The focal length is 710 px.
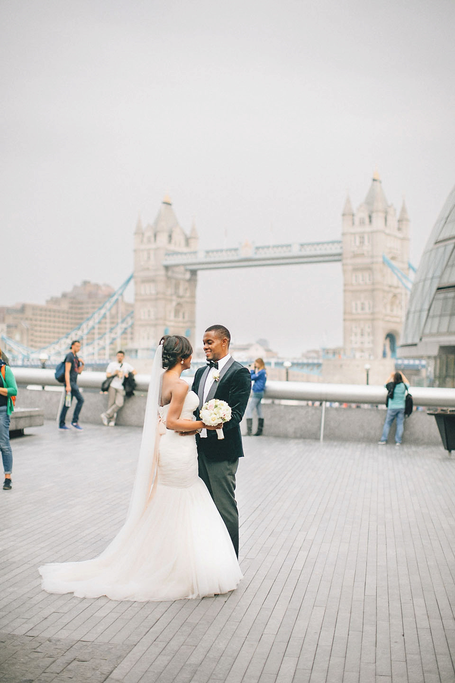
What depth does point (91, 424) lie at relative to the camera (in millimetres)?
13656

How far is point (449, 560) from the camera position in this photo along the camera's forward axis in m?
5.22

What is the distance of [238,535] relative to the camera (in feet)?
16.8

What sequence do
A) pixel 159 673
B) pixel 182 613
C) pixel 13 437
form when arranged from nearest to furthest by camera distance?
pixel 159 673, pixel 182 613, pixel 13 437

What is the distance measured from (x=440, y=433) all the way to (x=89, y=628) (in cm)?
782

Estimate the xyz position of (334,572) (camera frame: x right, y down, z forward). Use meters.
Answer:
(0.74, 1.60, 4.90)

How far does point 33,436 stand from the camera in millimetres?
11594

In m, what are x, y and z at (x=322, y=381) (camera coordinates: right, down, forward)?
(10.19, 4.27, 76.12)

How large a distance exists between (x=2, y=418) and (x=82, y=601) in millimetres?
3453

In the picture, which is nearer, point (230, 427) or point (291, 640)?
point (291, 640)

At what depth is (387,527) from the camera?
621 centimetres

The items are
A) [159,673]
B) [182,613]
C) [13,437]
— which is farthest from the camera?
[13,437]

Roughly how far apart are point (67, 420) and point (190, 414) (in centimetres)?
982

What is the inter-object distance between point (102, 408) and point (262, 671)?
10879mm

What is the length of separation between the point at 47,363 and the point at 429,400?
2344 inches

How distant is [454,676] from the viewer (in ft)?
10.9

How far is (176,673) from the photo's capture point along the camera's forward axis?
10.8 feet

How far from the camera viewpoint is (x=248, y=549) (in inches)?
215

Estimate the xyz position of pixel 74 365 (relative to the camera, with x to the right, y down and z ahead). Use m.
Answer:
(-2.68, 0.42, 12.37)

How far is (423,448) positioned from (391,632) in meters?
7.89

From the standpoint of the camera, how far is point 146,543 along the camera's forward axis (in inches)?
173

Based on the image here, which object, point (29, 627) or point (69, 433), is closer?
point (29, 627)
